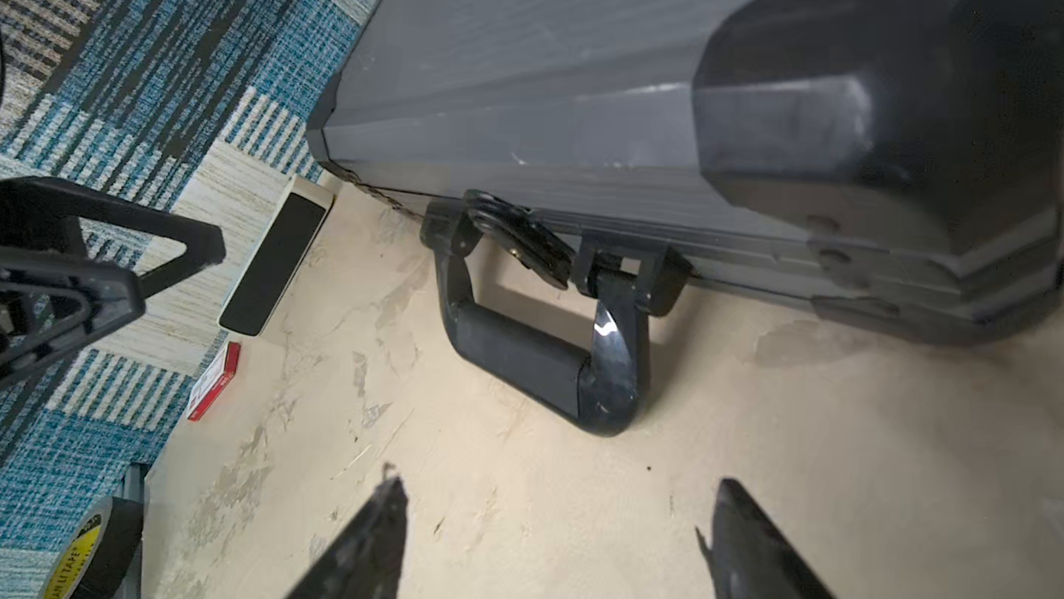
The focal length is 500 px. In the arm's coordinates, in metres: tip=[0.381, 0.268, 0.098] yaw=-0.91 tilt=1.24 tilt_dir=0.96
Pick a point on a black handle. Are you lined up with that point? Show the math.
Black handle: at (607, 328)
Spot straight below the gripper: (743, 560)
Gap right in the image ~ -0.021 m
Gap up in the image ~ 0.062 m
Image right, in the arm's axes = (cos(yaw), sin(yaw)) = (cos(-0.91), sin(-0.91)) = (0.614, -0.790)
Image up, in the arm's axes = (-sin(yaw), cos(yaw)) = (0.790, 0.614)
Move = gap right * image right + gap up * image up = -0.021 * (0.614, -0.790) + 0.062 * (0.790, 0.614) = (0.036, 0.055) m
New position = tip + move = (0.381, 0.268) + (0.036, 0.055) = (0.417, 0.323) m
Distance to move = sqrt(0.036**2 + 0.055**2) = 0.066 m
Lined up (within 0.02 m)? 0.066 >= 0.02, so no
